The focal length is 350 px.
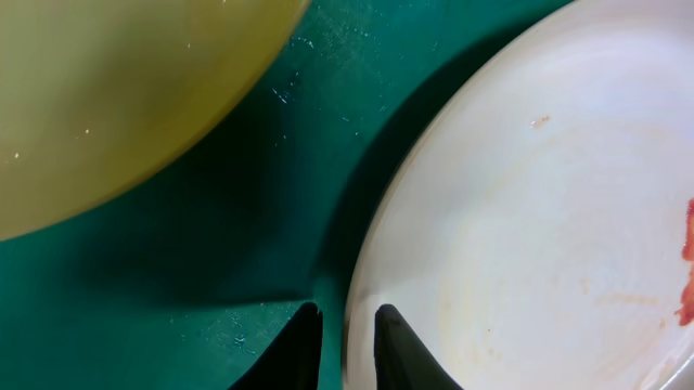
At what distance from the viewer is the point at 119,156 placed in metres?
0.08

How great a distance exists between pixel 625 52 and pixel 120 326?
0.16 metres

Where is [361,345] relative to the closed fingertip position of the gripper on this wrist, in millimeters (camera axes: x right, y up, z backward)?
(5, -10, -8)

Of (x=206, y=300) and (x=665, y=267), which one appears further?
(x=665, y=267)

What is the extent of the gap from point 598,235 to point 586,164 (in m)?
0.03

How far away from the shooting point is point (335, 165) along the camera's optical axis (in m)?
0.10

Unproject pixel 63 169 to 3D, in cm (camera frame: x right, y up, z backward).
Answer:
(-6.3, 0.6, -7.7)

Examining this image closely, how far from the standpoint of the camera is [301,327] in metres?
0.08

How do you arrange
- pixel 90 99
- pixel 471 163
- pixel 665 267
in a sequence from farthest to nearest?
pixel 665 267 → pixel 471 163 → pixel 90 99

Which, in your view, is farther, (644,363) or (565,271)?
(644,363)

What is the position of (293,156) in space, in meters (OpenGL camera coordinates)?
(-0.015, 0.011, -0.094)

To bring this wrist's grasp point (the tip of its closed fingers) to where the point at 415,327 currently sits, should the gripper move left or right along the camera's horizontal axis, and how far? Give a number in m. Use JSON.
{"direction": "right", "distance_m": 0.021}

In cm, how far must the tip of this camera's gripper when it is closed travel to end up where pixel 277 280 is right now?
2.3

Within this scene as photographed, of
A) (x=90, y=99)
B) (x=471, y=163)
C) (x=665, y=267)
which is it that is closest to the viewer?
(x=90, y=99)

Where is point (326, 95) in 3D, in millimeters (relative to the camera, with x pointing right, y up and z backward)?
(-6, 26, -92)

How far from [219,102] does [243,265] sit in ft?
0.14

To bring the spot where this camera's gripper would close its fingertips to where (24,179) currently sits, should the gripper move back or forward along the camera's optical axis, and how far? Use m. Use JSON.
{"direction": "back", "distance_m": 0.020}

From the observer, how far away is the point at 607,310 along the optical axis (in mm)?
126

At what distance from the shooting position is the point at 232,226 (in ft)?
0.31

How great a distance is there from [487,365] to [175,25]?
0.432ft

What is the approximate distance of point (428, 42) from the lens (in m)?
0.09

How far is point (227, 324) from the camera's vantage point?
0.10 metres

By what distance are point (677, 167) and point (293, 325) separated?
133mm

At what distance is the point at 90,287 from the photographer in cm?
9.0

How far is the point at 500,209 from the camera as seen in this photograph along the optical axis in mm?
104

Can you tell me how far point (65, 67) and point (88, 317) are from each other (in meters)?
0.06
